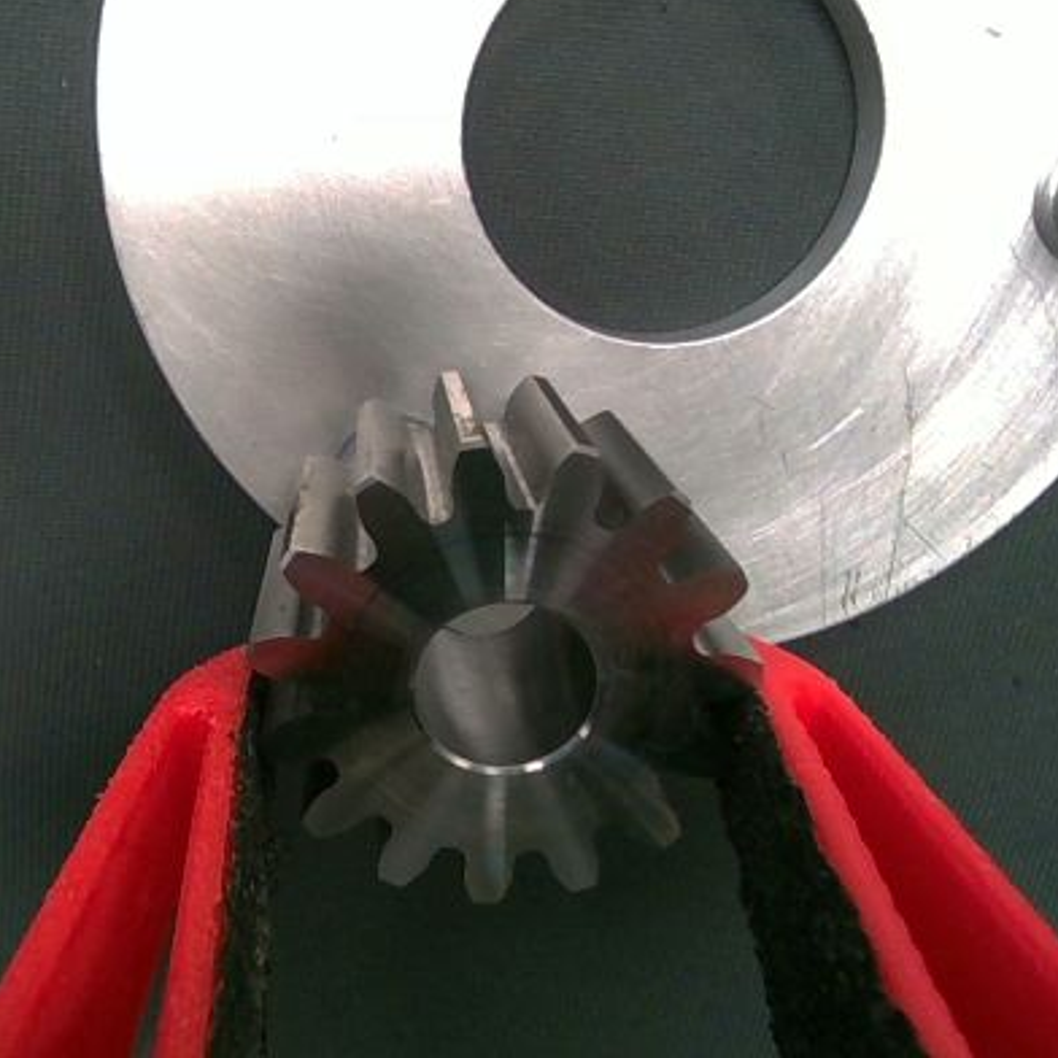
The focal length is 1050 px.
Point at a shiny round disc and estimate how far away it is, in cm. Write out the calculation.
Location: (303, 195)
Opposite edges: (109, 201), (1029, 201)
Apparent span = 1029 − 109 = 920 px
Real span ≈ 10.7 cm
Distance = focal length × real span ÷ apparent span = 1050 × 10.7 ÷ 920 = 12.2 cm
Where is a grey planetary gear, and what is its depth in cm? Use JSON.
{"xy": [495, 651], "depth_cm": 9.3}
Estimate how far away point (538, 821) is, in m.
0.088
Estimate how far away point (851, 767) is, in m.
0.077
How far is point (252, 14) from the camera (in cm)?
11.4
